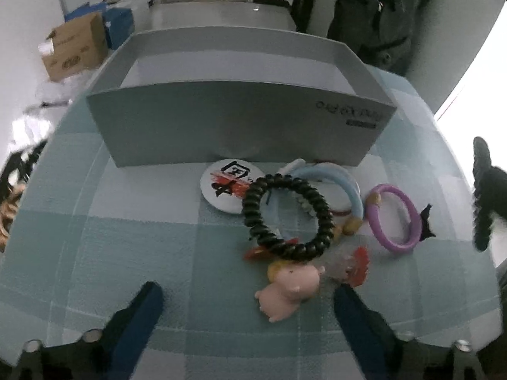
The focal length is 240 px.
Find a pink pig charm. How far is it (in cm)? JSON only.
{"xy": [295, 283], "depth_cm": 10.3}
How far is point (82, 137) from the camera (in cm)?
15.2
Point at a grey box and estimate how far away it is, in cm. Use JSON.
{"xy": [183, 94], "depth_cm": 10.2}
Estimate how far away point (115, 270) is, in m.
0.116
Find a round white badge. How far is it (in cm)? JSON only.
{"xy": [224, 183], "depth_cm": 13.8}
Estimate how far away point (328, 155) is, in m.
0.154
